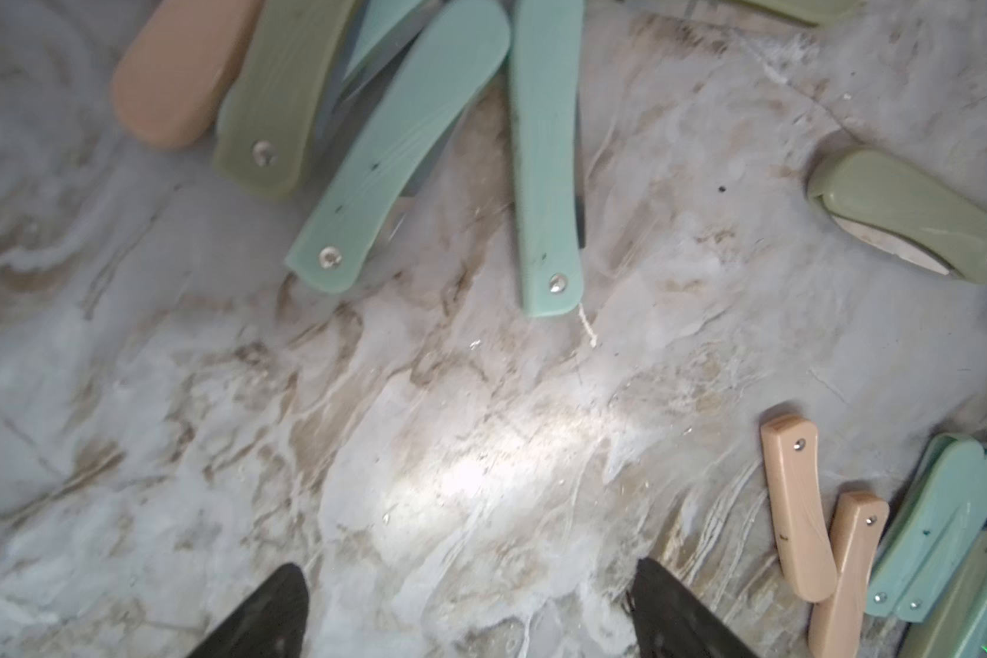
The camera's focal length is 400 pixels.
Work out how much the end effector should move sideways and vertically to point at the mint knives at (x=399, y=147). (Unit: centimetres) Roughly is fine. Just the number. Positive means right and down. (-2, -9)
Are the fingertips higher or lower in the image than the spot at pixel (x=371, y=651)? higher
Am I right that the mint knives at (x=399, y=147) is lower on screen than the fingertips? no
